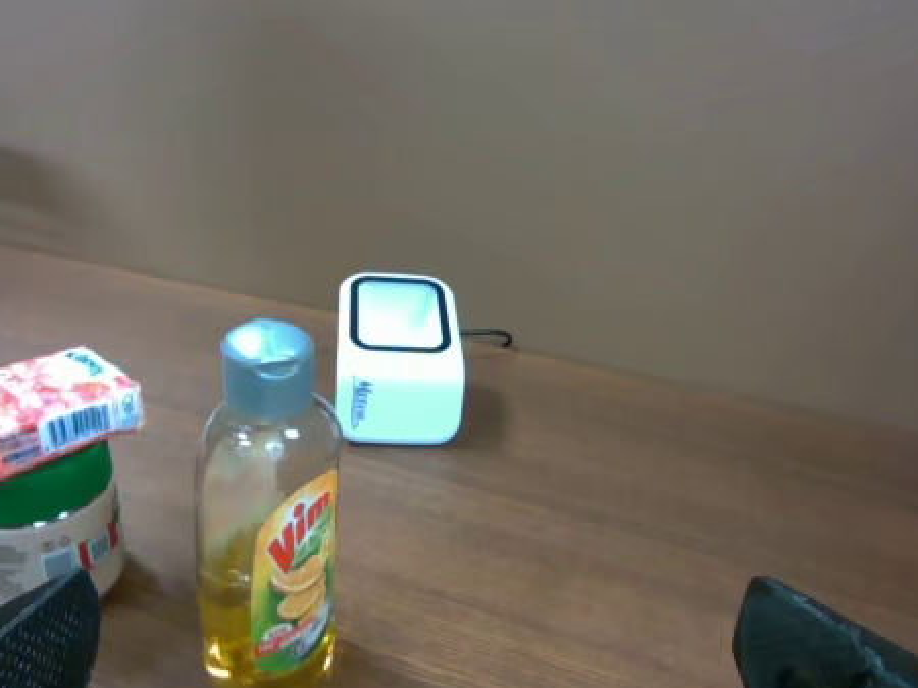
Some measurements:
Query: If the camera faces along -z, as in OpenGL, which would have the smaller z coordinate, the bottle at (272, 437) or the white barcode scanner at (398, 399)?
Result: the white barcode scanner
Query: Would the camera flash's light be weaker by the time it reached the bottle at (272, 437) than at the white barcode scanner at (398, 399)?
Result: no
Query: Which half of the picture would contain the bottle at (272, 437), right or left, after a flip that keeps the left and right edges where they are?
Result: left
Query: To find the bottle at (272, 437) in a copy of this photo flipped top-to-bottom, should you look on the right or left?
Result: left
